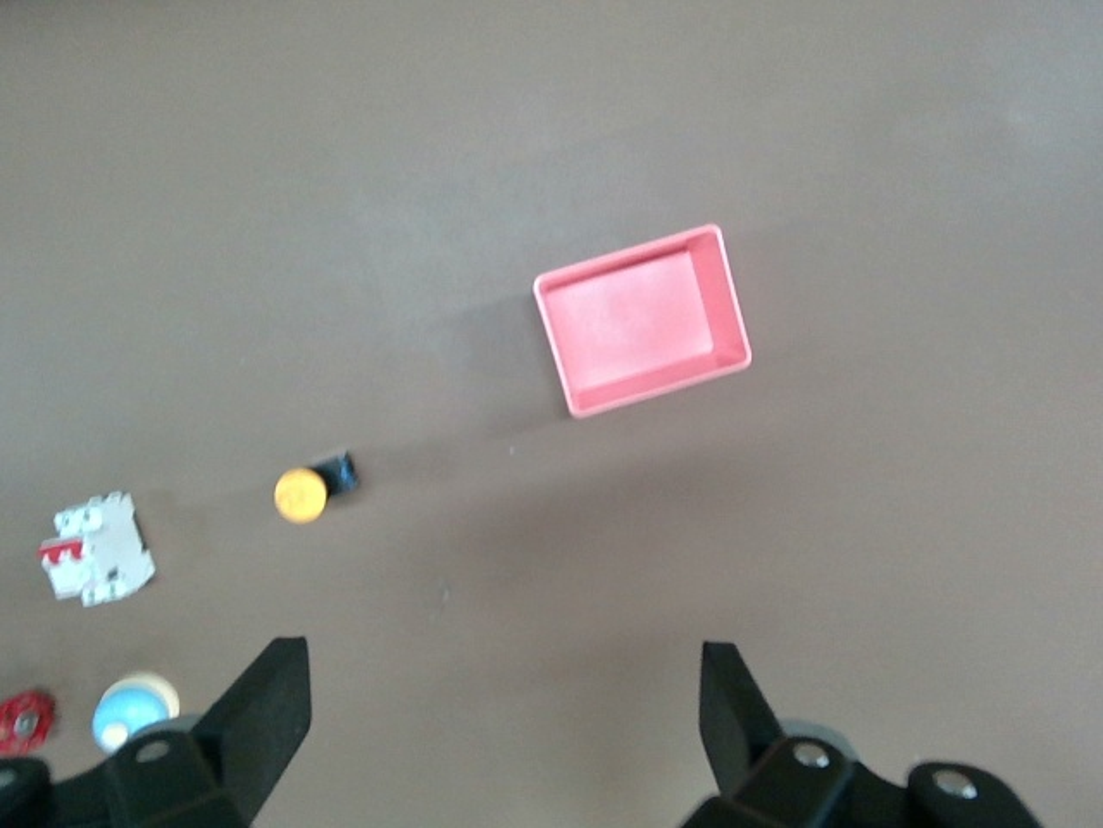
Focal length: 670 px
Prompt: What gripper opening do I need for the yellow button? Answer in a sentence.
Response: To grasp the yellow button, the gripper must open about 3.8 cm.

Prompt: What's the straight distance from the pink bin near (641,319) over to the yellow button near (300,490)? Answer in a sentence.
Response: A straight line from the pink bin near (641,319) to the yellow button near (300,490) would be 30.2 cm long.

